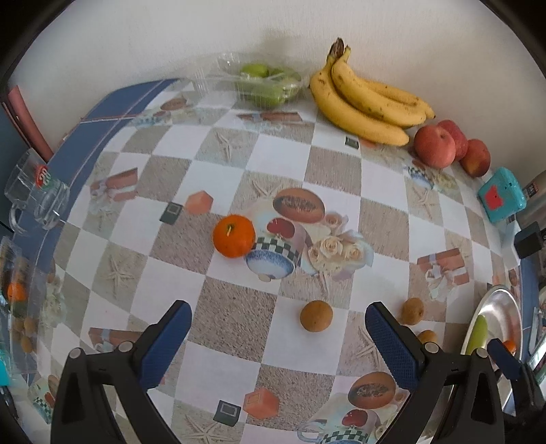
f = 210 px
From the viewpoint of this photo, point (293, 193) is 21.8 cm away.
Along the camera's viewing axis, point (415, 182) is 23.9 cm out.
The depth at point (177, 265) is 18.3 cm.
Measured from the camera, point (337, 313) is 17.6 cm away.
